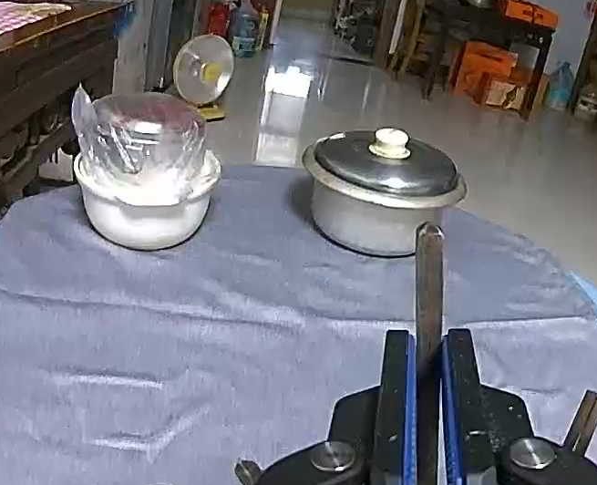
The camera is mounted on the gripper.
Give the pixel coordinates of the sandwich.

I don't see the sandwich anywhere in the frame.

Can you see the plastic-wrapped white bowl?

yes

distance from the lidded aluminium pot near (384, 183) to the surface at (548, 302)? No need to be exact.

about 26 centimeters

